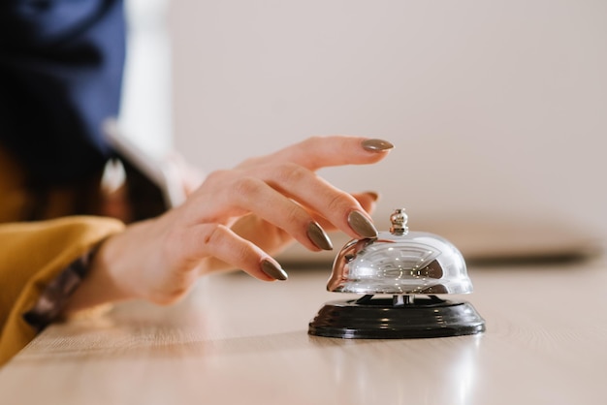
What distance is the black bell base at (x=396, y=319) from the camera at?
About 600 mm.

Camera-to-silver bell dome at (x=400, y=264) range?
About 610 mm.

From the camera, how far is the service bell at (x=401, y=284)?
About 603 mm.

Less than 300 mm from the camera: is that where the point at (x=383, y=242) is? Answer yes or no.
No.

